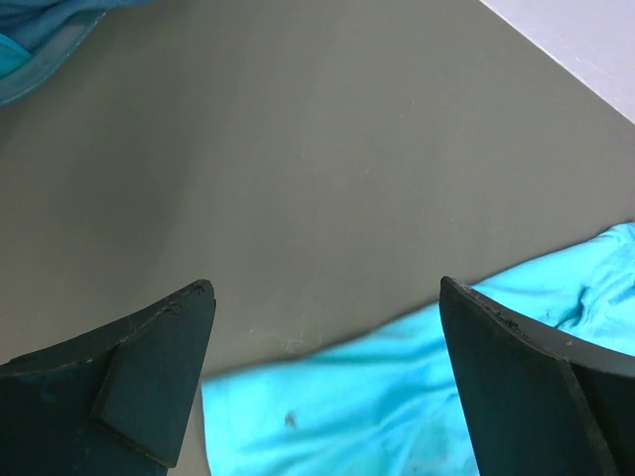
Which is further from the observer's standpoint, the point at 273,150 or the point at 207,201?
the point at 273,150

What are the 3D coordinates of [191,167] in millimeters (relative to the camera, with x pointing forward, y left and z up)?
(293, 99, 54)

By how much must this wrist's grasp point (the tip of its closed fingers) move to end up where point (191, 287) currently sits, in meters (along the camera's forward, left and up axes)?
(-0.016, 0.046, 0.002)

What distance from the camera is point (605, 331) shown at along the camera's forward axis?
0.476 metres

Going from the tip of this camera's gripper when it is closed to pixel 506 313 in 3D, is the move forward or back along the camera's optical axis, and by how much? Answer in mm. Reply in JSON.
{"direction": "back", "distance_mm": 46}

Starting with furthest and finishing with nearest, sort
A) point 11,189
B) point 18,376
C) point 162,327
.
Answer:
point 11,189 > point 162,327 > point 18,376

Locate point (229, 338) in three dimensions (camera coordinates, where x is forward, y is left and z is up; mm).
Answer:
(295, 71, -76)

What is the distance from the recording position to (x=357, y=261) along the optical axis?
1.147ft

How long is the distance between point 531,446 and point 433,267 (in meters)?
0.312

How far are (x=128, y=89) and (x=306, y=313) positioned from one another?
0.217 meters

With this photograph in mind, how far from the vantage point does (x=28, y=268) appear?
0.800 feet

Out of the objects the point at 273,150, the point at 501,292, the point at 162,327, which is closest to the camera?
the point at 162,327

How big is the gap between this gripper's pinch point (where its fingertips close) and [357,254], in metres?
0.203

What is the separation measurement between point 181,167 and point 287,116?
10.1cm

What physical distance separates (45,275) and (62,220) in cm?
3.7

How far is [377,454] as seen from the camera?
0.335 metres

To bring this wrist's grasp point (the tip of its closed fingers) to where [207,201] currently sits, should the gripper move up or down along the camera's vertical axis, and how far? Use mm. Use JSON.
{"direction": "up", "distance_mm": 47}

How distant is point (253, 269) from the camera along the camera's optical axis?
1.007 ft

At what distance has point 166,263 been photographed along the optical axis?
0.279 meters

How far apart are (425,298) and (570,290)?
8.44 inches

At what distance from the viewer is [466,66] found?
1.421 feet

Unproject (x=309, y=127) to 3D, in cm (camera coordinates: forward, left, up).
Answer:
(34.0, 1.2, 9.8)

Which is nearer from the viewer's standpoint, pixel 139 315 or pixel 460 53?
pixel 139 315

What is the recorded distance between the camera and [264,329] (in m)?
0.307

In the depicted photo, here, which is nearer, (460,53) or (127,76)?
(127,76)

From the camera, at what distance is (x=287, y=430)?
0.302 metres

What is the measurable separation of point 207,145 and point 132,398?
24.3cm
